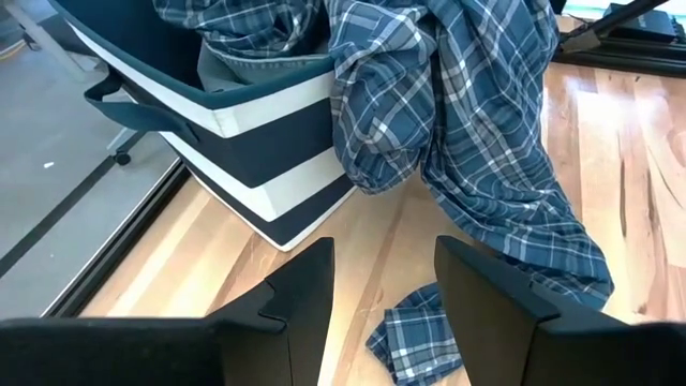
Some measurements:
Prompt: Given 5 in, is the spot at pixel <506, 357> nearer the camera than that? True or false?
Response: true

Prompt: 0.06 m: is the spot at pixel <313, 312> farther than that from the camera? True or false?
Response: true

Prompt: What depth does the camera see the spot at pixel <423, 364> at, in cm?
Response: approximately 34.6 cm

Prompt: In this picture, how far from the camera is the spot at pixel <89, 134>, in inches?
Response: approximately 80.9 in

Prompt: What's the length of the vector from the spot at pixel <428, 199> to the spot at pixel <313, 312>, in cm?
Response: approximately 44.1 cm

